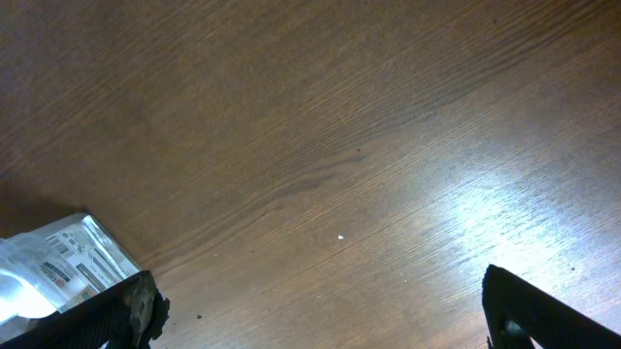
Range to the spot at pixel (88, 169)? It's 0.309 metres away.
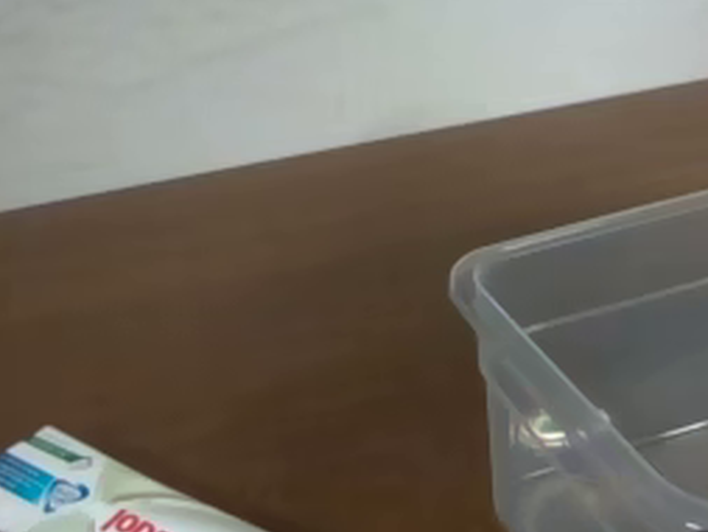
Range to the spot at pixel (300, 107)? It's 0.615 metres away.
